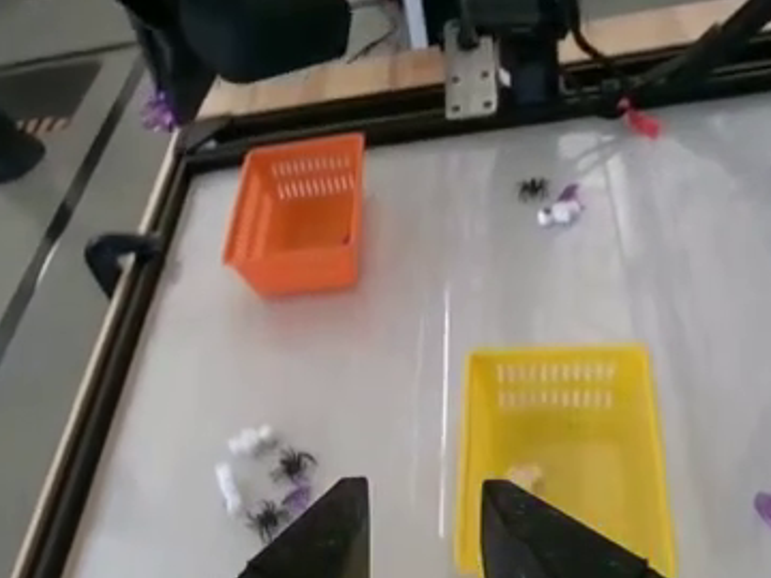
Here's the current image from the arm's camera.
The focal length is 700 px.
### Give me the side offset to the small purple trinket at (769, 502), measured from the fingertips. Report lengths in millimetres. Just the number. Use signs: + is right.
+232

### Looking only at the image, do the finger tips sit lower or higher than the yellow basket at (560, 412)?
Lower

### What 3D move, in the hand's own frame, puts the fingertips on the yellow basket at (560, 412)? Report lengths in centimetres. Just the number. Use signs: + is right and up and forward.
(+12.2, -12.2, +34.3)

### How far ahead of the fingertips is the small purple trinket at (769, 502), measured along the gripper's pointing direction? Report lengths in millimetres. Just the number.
269

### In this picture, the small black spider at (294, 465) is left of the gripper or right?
left

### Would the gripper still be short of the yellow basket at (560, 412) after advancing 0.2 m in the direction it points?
Yes

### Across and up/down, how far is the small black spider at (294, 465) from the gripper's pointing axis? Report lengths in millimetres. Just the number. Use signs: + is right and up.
(-61, -167)

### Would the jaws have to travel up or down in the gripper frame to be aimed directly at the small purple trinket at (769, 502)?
down

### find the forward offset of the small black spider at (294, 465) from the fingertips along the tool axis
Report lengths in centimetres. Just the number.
35.3

